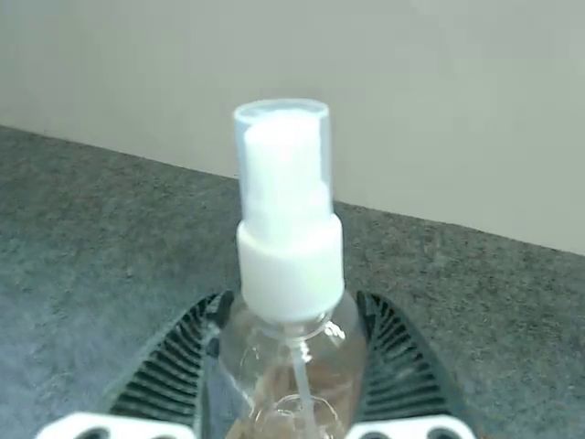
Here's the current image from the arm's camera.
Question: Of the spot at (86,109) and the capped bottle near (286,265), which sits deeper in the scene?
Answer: the spot at (86,109)

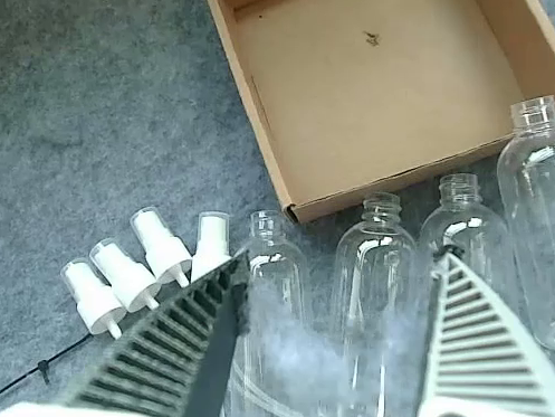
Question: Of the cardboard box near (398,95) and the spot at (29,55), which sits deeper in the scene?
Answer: the spot at (29,55)

